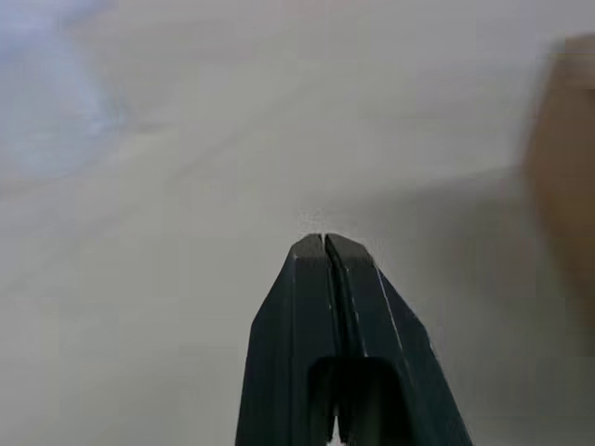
**Depth to the spot at (315, 252), please. No need to be exact.**
3in

**Taking 1in as the threshold, is the spot at (300, 295) beyond it from the camera? True or false?**
True

**Between the spot at (315, 252) and the spot at (419, 347), how far is it? No need to be exact.**
1in

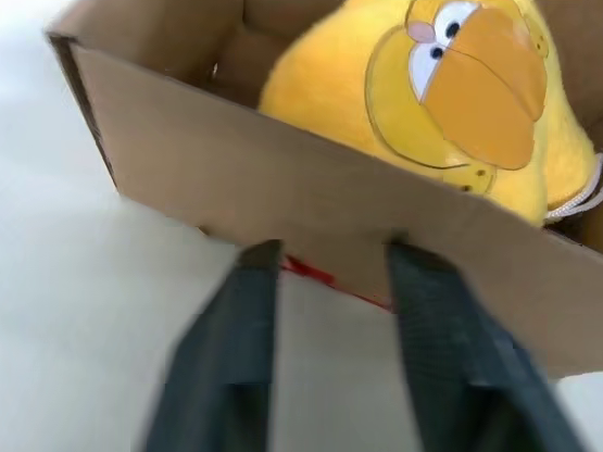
**Depth to the spot at (410, 14), please. No need to be exact.**
4in

**Taking 7in as the threshold, is the spot at (515, 181) beyond it from the camera? True or false?**
False

**Between the spot at (410, 14) and the spot at (515, 181), how far is it? No need to be exact.**
2in

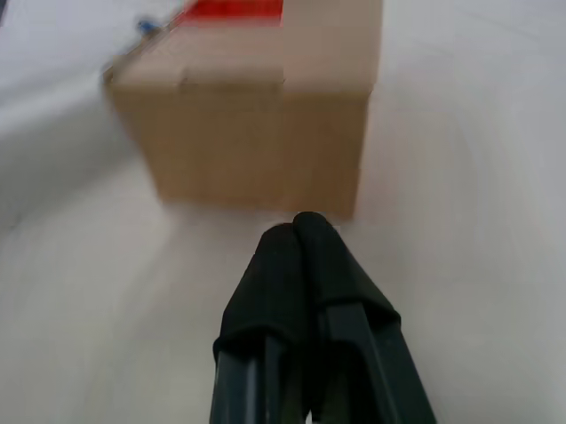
**Depth to the spot at (283, 227), please. No need to be exact.**
3in

**Taking 10in as the threshold, is the spot at (198, 82) beyond it from the camera? True or false?**
False

**Between the spot at (333, 259) and the spot at (345, 212), how far is it? No need to be exact.**
3in

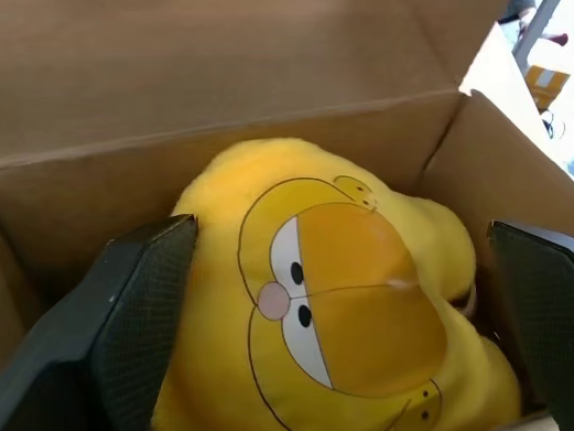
**Depth to the spot at (116, 7), please. No need to be exact.**
6in

**Taking 8in as the threshold, is the spot at (420, 295) beyond it from the camera? True or false?**
False

**Between the spot at (116, 7) and the spot at (95, 202), how far is it? No need to be exact.**
3in

